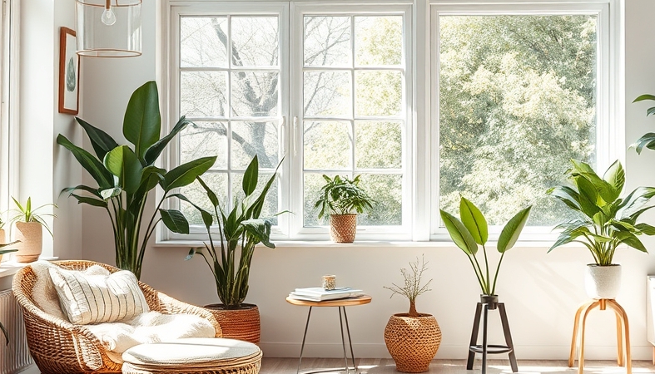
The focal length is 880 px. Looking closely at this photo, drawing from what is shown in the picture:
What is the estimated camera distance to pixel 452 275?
5556 mm

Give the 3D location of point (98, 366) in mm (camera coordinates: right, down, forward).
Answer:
(-1066, 839, 4127)

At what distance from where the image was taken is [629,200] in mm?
5211

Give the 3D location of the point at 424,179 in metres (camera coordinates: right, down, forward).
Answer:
(0.63, -0.05, 5.70)

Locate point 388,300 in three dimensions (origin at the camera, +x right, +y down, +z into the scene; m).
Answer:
(0.39, 0.72, 5.59)

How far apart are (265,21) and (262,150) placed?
860 millimetres

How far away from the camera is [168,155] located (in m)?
5.76

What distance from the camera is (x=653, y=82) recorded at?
5461 millimetres

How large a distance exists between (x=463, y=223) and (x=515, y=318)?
31.2 inches

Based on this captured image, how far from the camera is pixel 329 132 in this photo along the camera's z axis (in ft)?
19.0

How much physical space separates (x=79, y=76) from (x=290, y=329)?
6.80 ft

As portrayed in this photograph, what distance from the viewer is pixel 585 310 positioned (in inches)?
204

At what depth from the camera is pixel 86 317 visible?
436 centimetres

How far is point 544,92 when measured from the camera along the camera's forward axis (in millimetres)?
5711

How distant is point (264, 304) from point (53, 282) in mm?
1559

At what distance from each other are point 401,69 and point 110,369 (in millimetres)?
2728

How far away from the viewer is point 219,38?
5.81 metres

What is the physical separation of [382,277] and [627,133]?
5.84 feet
